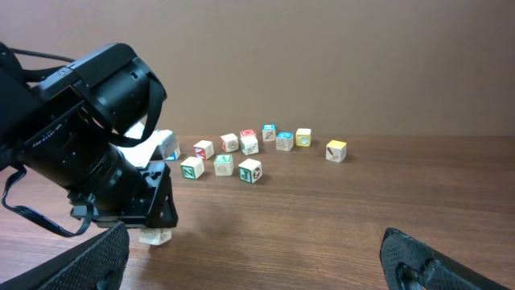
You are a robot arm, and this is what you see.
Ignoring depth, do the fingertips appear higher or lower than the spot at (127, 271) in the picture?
Higher.
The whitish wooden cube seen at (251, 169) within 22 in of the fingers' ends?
Yes.
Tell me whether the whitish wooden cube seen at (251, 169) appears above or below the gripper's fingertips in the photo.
Above.
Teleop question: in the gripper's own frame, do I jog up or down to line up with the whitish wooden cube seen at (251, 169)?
Down.
